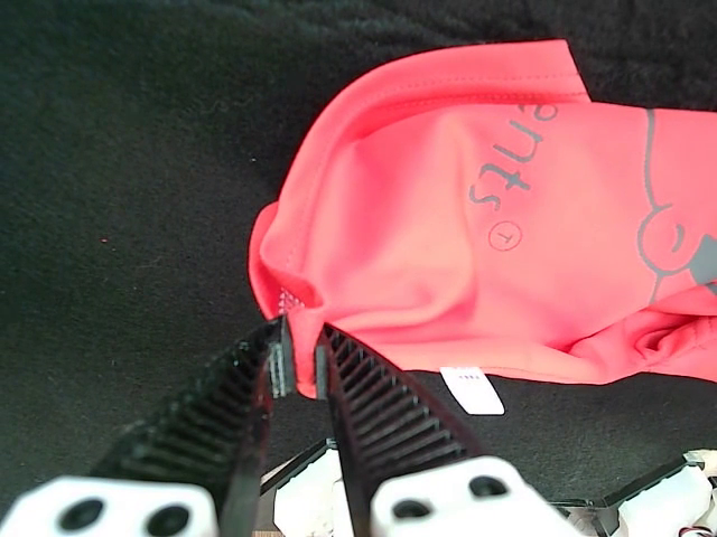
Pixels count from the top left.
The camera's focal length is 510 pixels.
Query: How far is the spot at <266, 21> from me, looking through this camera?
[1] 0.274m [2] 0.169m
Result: 2
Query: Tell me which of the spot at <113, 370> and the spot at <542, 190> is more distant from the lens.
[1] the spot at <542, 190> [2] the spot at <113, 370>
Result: 2
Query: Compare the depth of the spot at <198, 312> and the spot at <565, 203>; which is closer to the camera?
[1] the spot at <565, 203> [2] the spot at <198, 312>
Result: 1
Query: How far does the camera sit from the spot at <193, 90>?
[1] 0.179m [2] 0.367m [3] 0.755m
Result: 1
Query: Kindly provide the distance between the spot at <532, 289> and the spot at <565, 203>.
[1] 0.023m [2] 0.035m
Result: 2
